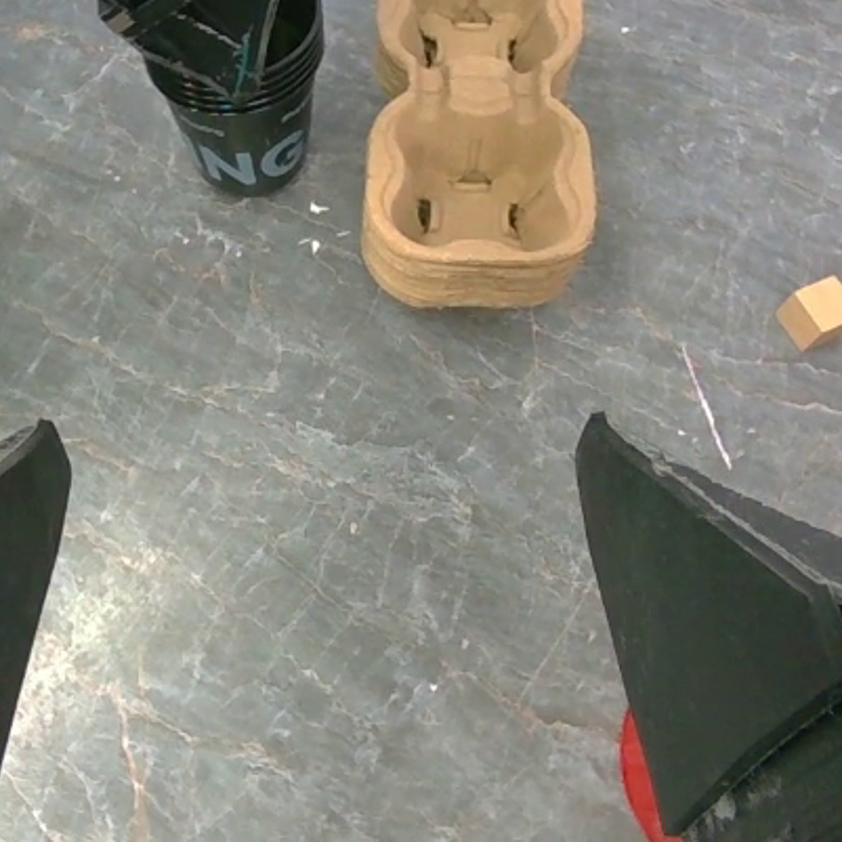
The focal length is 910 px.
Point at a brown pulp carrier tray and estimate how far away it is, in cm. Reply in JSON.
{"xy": [479, 164], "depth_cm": 46.5}
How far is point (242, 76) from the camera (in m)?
0.393
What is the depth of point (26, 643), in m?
0.131
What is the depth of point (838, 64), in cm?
55.2
